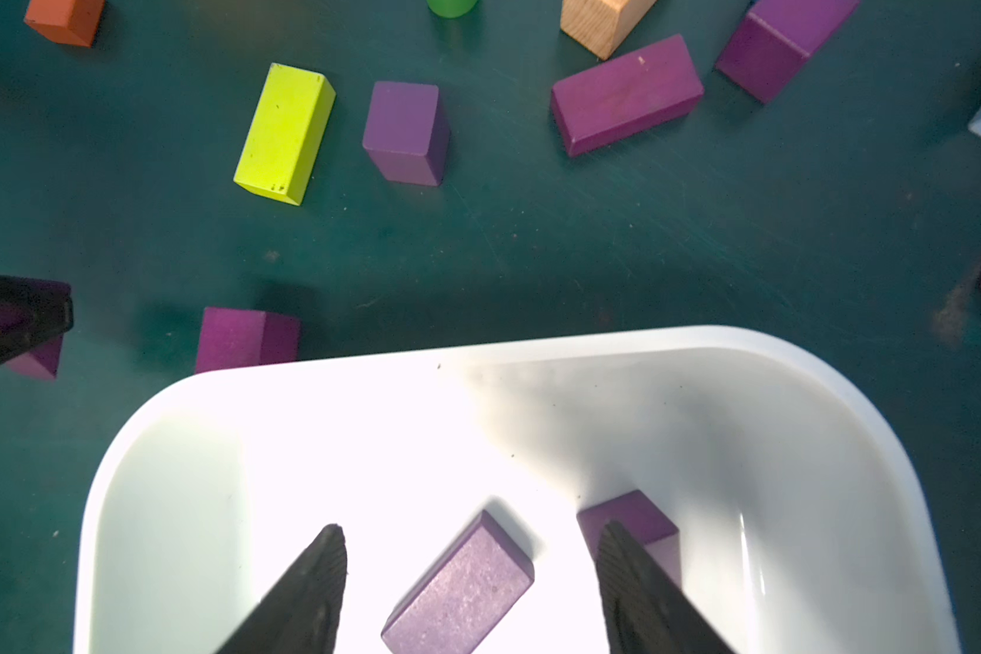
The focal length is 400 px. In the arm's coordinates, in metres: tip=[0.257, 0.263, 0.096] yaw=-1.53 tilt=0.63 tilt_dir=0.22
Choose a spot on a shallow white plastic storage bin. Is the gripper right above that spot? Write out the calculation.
Shallow white plastic storage bin: at (382, 443)
Spot straight below the gripper: (488, 480)
Gap right in the image ≈ -0.049 m
Gap up in the image ≈ 0.014 m
Image right, in the arm's axes = (cos(yaw), sin(yaw)) = (cos(-1.53), sin(-1.53)) = (0.041, -0.999)
Image up, in the arm's axes = (-sin(yaw), cos(yaw)) = (0.999, 0.041)
Move = gap right × image right + gap up × image up = -0.049 × (0.041, -0.999) + 0.014 × (0.999, 0.041) = (0.012, 0.050) m
New position = tip + move = (0.257, 0.263) + (0.012, 0.050) = (0.269, 0.313) m
Length of the move = √(0.012² + 0.050²) = 0.051 m
Lined up (within 0.02 m)? 0.051 ≥ 0.02, so no
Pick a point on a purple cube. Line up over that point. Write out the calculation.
Purple cube: at (480, 576)
Spot straight below the gripper: (488, 480)
Gap right in the image ≈ -0.003 m
Gap up in the image ≈ -0.033 m
Image right, in the arm's axes = (cos(yaw), sin(yaw)) = (cos(-1.53), sin(-1.53)) = (0.041, -0.999)
Image up, in the arm's axes = (-sin(yaw), cos(yaw)) = (0.999, 0.041)
Move = gap right × image right + gap up × image up = -0.003 × (0.041, -0.999) + (-0.033) × (0.999, 0.041) = (-0.033, 0.002) m
New position = tip + move = (0.257, 0.263) + (-0.033, 0.002) = (0.224, 0.265) m
Length of the move = √((-0.033)² + 0.002²) = 0.033 m
Lined up already (within 0.02 m)? 0.033 ≥ 0.02, so no
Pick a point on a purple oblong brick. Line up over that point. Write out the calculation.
Purple oblong brick: at (645, 89)
Spot straight below the gripper: (488, 480)
Gap right in the image ≈ 0.071 m
Gap up in the image ≈ 0.160 m
Image right, in the arm's axes = (cos(yaw), sin(yaw)) = (cos(-1.53), sin(-1.53)) = (0.041, -0.999)
Image up, in the arm's axes = (-sin(yaw), cos(yaw)) = (0.999, 0.041)
Move = gap right × image right + gap up × image up = 0.071 × (0.041, -0.999) + 0.160 × (0.999, 0.041) = (0.163, -0.064) m
New position = tip + move = (0.257, 0.263) + (0.163, -0.064) = (0.420, 0.199) m
Length of the move = √(0.163² + (-0.064)²) = 0.175 m
Lined up already (within 0.02 m)? 0.175 ≥ 0.02, so no
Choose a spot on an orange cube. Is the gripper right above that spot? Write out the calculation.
Orange cube: at (60, 15)
Spot straight below the gripper: (488, 480)
Gap right in the image ≈ -0.244 m
Gap up in the image ≈ 0.232 m
Image right, in the arm's axes = (cos(yaw), sin(yaw)) = (cos(-1.53), sin(-1.53)) = (0.041, -0.999)
Image up, in the arm's axes = (-sin(yaw), cos(yaw)) = (0.999, 0.041)
Move = gap right × image right + gap up × image up = -0.244 × (0.041, -0.999) + 0.232 × (0.999, 0.041) = (0.222, 0.253) m
New position = tip + move = (0.257, 0.263) + (0.222, 0.253) = (0.479, 0.516) m
Length of the move = √(0.222² + 0.253²) = 0.337 m
Lined up (within 0.02 m)? 0.337 ≥ 0.02, so no
